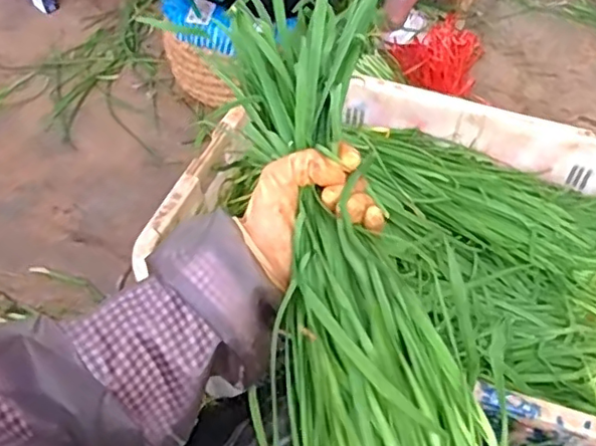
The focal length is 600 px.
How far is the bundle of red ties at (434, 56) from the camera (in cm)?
145.3
